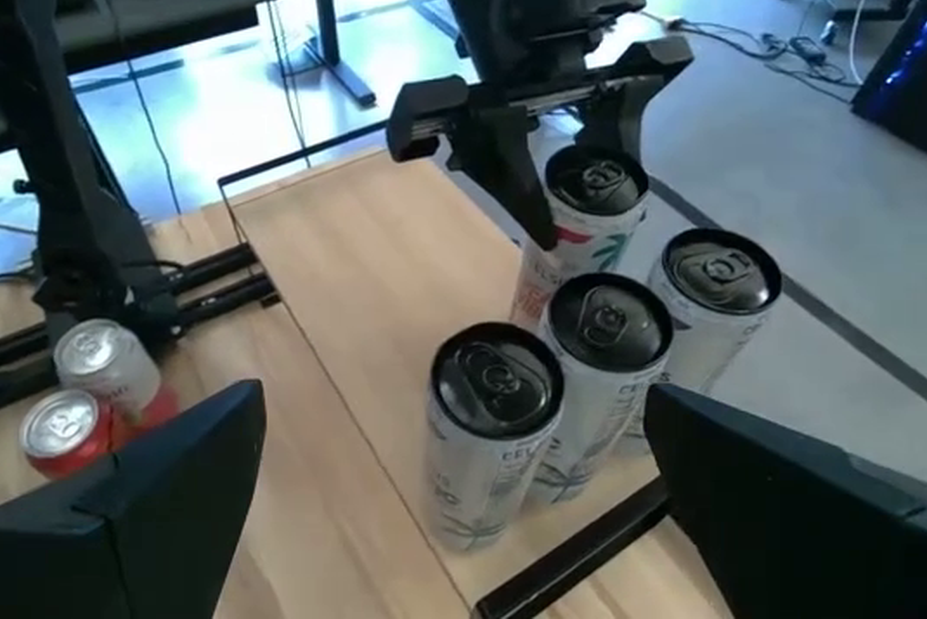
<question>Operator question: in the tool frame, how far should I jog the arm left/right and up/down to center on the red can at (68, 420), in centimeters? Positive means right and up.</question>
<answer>-26.8, -16.8</answer>
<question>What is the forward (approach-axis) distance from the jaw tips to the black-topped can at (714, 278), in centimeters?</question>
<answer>15.2</answer>
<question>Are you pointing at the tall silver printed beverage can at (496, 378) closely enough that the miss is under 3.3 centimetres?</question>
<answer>no</answer>
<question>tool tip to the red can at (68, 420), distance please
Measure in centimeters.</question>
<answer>40.9</answer>
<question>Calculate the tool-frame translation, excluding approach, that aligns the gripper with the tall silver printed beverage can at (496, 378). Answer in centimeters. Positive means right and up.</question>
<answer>2.2, -5.2</answer>
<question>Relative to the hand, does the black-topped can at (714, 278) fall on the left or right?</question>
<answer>right</answer>
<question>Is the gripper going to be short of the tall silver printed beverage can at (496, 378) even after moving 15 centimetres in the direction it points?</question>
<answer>no</answer>
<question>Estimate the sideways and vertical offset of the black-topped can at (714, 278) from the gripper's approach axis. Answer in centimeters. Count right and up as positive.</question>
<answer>12.8, -2.3</answer>
